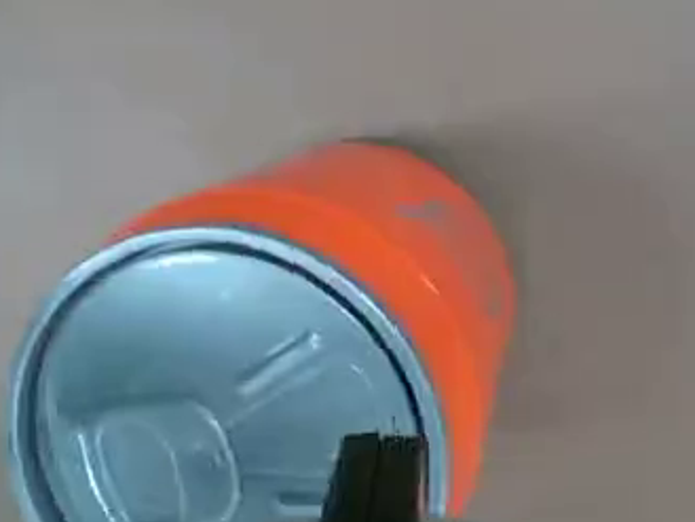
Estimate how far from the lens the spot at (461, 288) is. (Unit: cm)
Close to 33.7cm.

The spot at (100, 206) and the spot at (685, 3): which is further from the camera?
The spot at (100, 206).

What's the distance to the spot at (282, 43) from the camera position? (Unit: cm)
Around 47.1cm.

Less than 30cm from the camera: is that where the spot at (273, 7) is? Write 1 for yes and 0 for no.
0

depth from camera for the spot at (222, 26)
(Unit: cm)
About 47.8cm from the camera.

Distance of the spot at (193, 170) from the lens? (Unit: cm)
Depth: 50.3cm.

